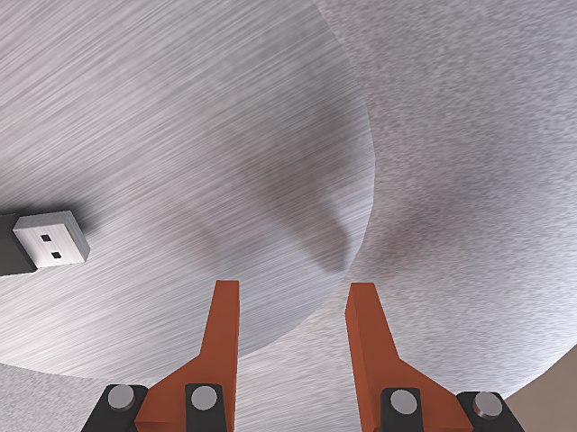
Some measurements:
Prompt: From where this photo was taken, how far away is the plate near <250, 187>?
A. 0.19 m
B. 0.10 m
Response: B. 0.10 m

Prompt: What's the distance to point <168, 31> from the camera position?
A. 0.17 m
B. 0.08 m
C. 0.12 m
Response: B. 0.08 m

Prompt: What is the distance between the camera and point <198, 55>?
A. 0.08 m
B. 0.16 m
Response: A. 0.08 m

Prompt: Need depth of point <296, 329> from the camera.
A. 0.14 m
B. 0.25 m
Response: A. 0.14 m

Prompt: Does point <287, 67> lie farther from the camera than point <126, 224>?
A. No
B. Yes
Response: A. No

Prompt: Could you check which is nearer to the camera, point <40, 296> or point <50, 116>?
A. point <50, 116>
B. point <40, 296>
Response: A. point <50, 116>

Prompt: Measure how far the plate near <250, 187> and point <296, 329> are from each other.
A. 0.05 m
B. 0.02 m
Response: A. 0.05 m

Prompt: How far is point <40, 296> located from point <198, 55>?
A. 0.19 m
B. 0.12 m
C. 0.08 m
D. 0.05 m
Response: C. 0.08 m

